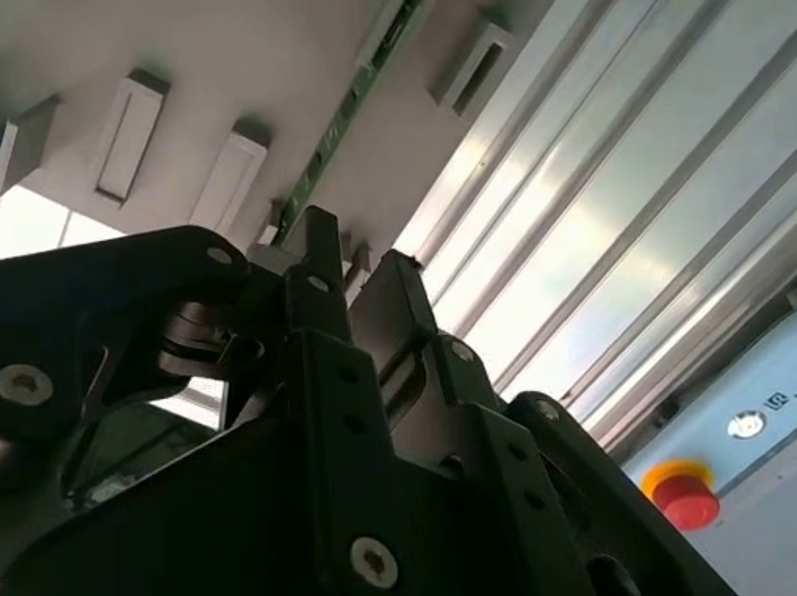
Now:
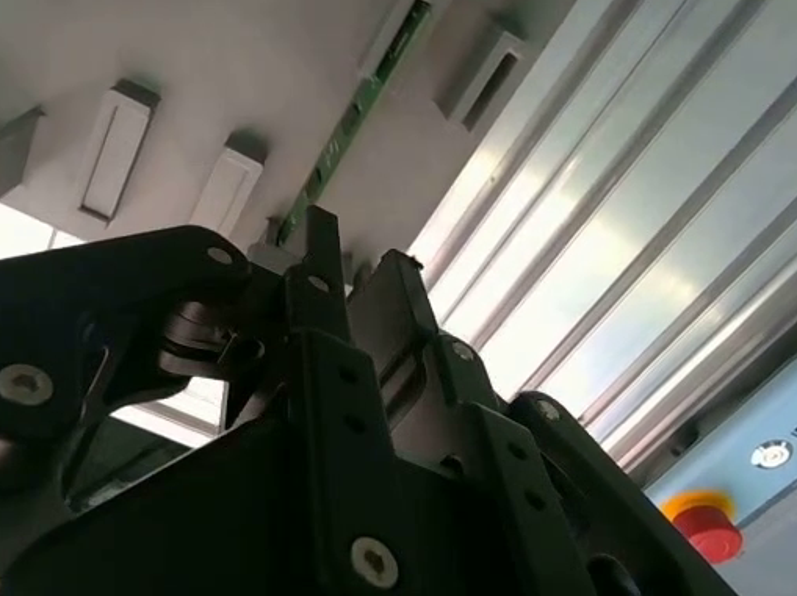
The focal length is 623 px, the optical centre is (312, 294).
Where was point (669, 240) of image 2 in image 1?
[645, 225]
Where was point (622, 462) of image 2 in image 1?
[608, 438]
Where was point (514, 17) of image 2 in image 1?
[500, 11]
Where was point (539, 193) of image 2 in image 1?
[523, 180]
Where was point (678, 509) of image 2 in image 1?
[659, 478]
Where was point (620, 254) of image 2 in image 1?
[599, 238]
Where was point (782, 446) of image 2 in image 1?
[756, 416]
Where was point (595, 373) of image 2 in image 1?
[581, 349]
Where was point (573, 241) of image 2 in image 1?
[559, 222]
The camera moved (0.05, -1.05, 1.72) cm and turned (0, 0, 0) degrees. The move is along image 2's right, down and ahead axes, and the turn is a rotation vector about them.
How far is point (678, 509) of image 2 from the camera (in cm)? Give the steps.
In image 1: (659, 478)
Lens distortion: small
Without the rotation = (659, 478) rotated by (0, 0, 0) degrees = (659, 478)
Parallax in y = 478 − 509 = -31 px
Pixels from centre = 478 − 294 = 184 px
Depth = (focal length × move down − pixels from centre × move ahead) ÷ parallax = (623 × (-1.05) − 184 × 1.72) ÷ (-31) = (-654.15 − 316.48) ÷ (-31) = -970.63 ÷ (-31) = 31.3 cm
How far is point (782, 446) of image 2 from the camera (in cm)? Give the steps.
In image 1: (756, 416)
Lens distortion: small
Without the rotation = (756, 416) rotated by (0, 0, 0) degrees = (756, 416)
Parallax in y = 416 − 446 = -30 px
Pixels from centre = 416 − 294 = 122 px
Depth = (focal length × move down − pixels from centre × move ahead) ÷ parallax = (623 × (-1.05) − 122 × 1.72) ÷ (-30) = (-654.15 − 209.84) ÷ (-30) = -863.99 ÷ (-30) = 28.8 cm
